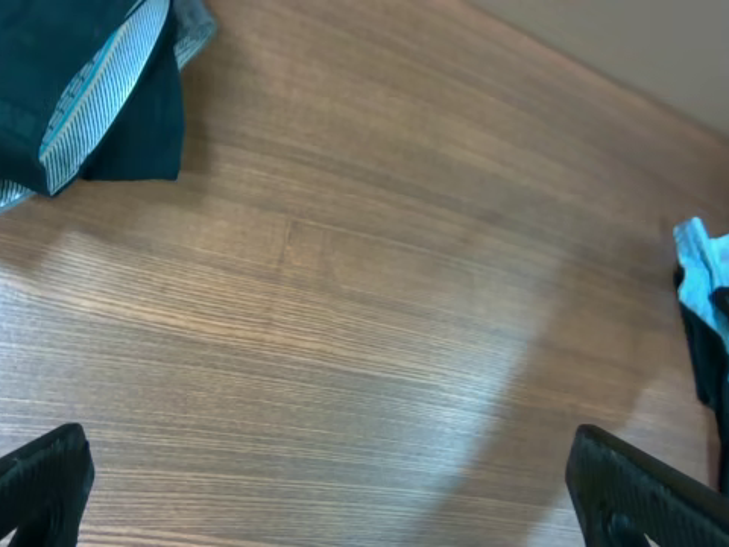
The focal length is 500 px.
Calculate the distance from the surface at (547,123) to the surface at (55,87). 0.451 m
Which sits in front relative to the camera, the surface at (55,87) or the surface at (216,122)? the surface at (55,87)
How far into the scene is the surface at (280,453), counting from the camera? 0.330 m
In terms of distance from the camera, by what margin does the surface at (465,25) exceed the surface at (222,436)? 0.178 m
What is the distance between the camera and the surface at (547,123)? 0.517 m
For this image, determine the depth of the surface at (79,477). 0.088 m
